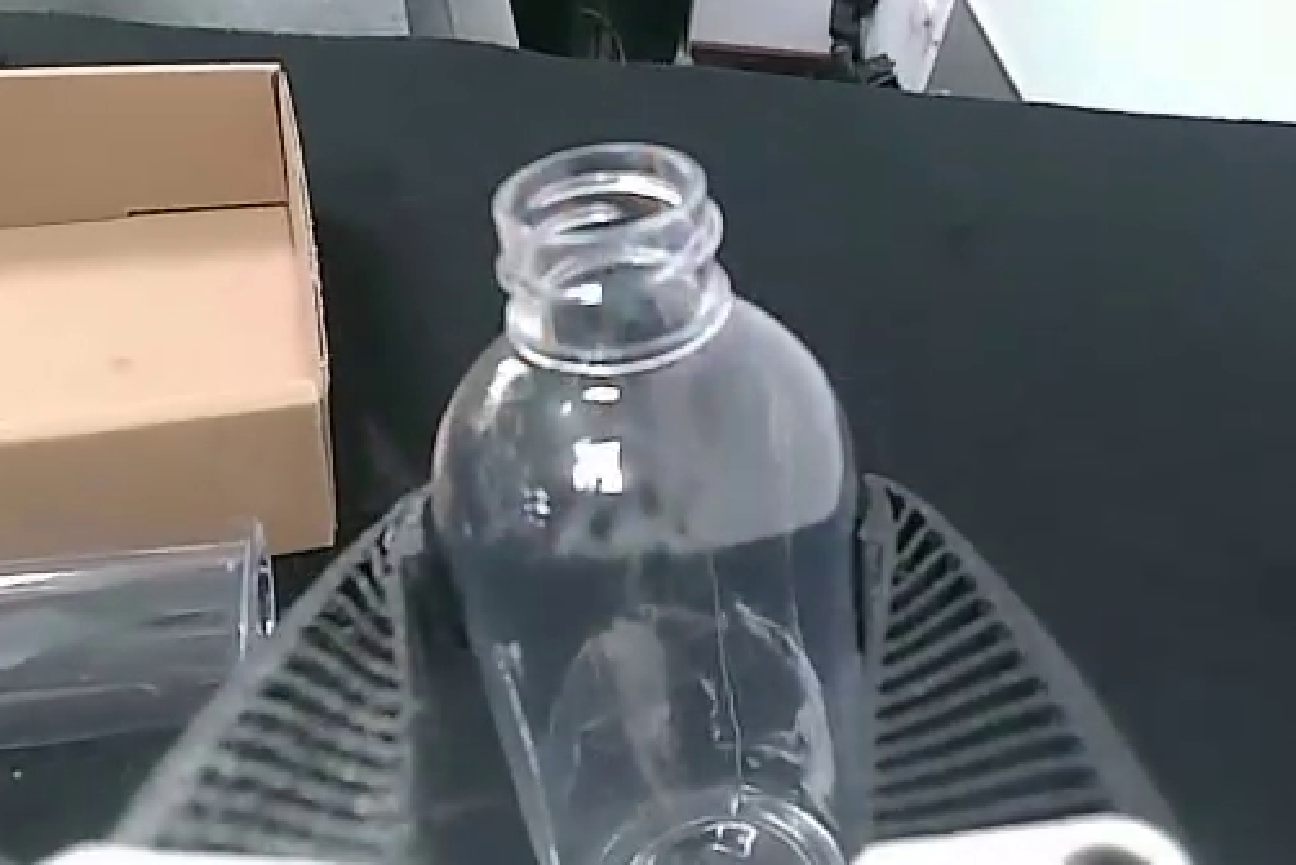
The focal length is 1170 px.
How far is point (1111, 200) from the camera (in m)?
0.43
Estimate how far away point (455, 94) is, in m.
0.43
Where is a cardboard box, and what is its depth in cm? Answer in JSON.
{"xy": [114, 378], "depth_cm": 32.1}
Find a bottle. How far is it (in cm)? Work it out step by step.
Position in the image: (641, 489)
Edges: (451, 553), (856, 541)
Apparent span = √((856 − 451)² + (553 − 541)²) = 405 px
Physical span ≈ 4.0 cm
Distance from the camera = focal length × physical span ÷ apparent span = 1170 × 4.0 ÷ 405 = 11.6 cm
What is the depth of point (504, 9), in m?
0.68
